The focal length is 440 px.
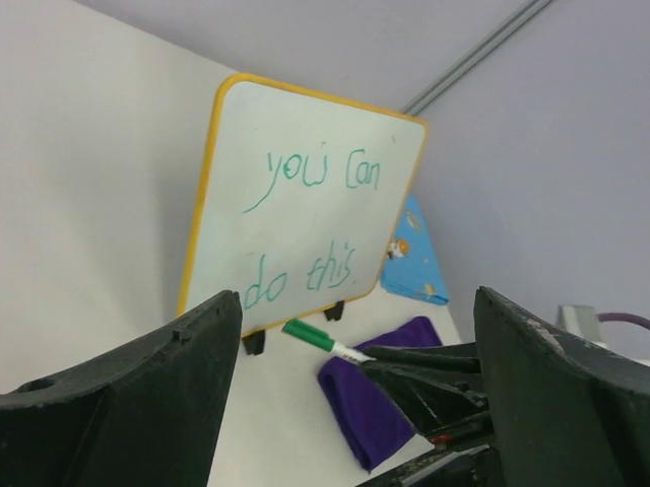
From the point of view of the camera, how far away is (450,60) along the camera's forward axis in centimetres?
95.0

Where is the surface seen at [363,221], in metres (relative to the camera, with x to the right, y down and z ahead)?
(0.053, -0.029, 0.588)

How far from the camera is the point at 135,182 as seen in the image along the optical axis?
548 mm

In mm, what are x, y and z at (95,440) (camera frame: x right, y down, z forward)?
(-35, 30, 70)

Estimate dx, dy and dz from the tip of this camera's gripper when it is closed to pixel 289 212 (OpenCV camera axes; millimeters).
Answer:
(-47, -52, 327)

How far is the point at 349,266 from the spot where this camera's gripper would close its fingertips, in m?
0.47

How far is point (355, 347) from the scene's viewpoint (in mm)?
641

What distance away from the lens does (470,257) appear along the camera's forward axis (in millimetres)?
932

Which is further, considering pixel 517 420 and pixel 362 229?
pixel 362 229

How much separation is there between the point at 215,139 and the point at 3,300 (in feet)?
0.77

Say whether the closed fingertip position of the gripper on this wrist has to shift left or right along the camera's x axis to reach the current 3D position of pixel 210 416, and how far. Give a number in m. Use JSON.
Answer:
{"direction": "left", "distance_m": 0.041}

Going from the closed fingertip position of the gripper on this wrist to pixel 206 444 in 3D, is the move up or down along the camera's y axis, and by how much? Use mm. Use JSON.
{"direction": "down", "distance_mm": 33}

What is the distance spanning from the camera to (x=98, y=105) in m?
0.57

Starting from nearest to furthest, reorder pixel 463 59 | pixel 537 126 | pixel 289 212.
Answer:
pixel 289 212
pixel 537 126
pixel 463 59

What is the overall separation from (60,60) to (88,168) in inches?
6.31

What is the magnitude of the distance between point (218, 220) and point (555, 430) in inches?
14.18

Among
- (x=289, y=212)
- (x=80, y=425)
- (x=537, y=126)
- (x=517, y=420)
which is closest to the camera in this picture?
(x=80, y=425)

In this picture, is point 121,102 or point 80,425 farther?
point 121,102

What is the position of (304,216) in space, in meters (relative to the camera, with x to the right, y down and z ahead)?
(-0.022, -0.030, 0.496)

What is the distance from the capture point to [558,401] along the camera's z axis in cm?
8.1

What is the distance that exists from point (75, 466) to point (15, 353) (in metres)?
0.40

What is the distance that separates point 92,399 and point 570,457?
0.08 meters

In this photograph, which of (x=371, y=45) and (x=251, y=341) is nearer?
(x=251, y=341)

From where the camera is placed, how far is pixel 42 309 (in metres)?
0.42

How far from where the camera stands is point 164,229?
54.0 cm

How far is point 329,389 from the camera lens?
57.3 cm

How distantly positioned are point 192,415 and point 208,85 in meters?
0.70
